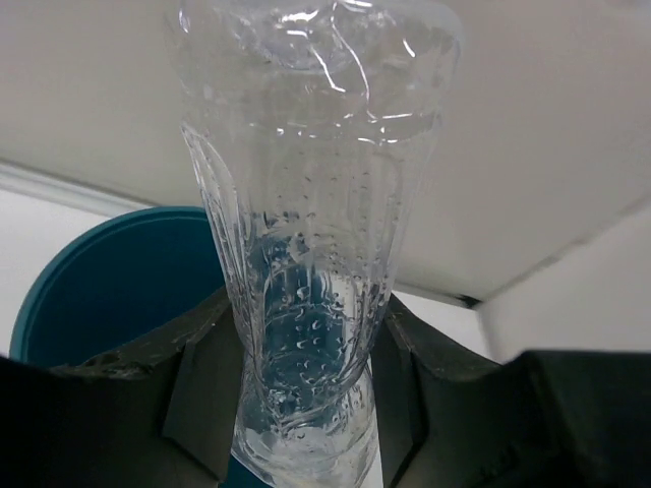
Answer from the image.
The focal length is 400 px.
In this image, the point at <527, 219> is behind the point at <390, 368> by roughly 60.1cm.
